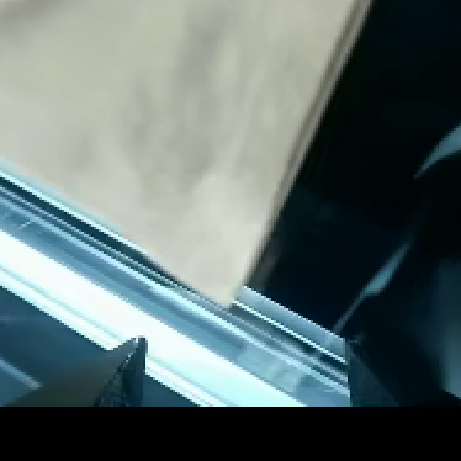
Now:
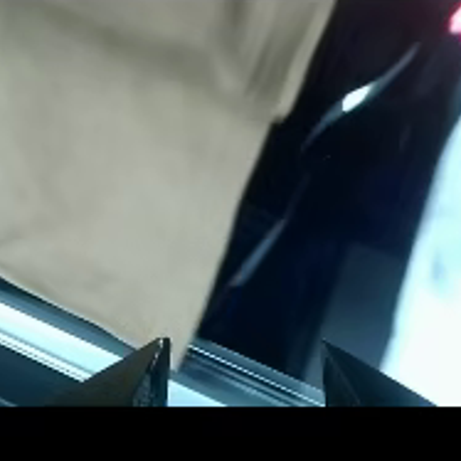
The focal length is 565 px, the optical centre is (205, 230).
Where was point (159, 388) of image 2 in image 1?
on the gripper
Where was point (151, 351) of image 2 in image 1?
on the gripper
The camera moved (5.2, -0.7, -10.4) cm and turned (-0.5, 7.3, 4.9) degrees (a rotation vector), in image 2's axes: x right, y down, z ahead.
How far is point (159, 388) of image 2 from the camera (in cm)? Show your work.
Match in image 1: it moves with the camera, so can't triangulate
Depth ≈ 18.2 cm
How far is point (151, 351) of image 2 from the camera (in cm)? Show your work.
Match in image 1: it moves with the camera, so can't triangulate
Depth ≈ 18.0 cm
